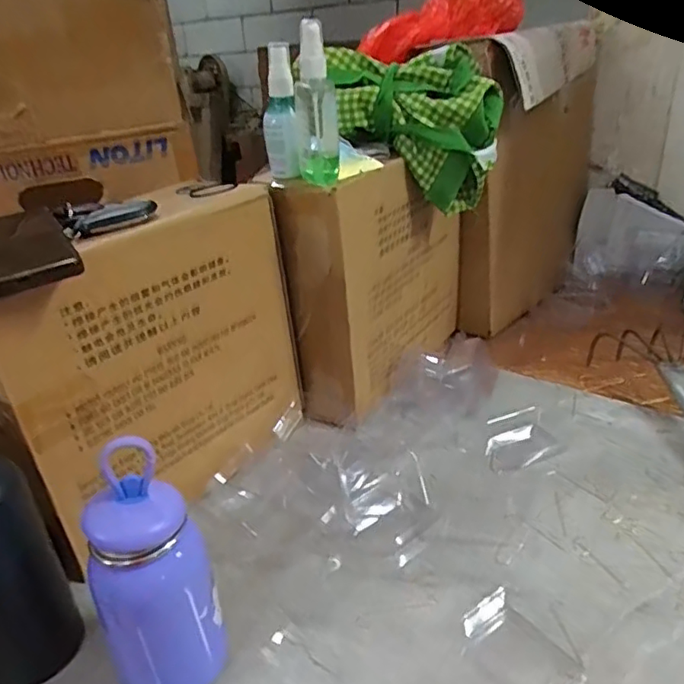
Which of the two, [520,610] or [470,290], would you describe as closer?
[520,610]

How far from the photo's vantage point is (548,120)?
825 millimetres

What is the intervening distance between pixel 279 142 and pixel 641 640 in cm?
51.6

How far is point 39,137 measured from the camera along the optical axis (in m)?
0.70

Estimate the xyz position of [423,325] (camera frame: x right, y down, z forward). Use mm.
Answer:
(106, -21, 785)

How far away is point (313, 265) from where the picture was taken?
2.001ft

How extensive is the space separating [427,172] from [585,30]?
17.43 inches

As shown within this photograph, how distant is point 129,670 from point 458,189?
54.4 cm

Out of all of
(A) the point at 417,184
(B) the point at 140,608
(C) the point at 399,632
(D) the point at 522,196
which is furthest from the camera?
(D) the point at 522,196

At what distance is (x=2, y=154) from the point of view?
650 millimetres

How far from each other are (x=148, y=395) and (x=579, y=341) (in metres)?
0.59

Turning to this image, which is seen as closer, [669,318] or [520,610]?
[520,610]

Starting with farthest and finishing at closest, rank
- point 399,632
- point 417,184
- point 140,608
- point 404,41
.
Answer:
point 404,41 → point 417,184 → point 399,632 → point 140,608

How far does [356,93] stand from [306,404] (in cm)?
34.6

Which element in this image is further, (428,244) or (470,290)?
(470,290)

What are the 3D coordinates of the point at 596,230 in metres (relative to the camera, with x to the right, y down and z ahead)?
(0.411, -0.181, 0.985)

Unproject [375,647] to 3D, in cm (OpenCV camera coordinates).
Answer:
(2.4, 22.4, 44.7)

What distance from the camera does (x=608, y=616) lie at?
1.488ft

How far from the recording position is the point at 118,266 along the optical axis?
18.75 inches

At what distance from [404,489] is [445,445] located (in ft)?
0.32

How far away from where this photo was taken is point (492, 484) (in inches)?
23.30

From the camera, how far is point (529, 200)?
2.802 feet

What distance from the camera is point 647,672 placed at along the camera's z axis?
413mm
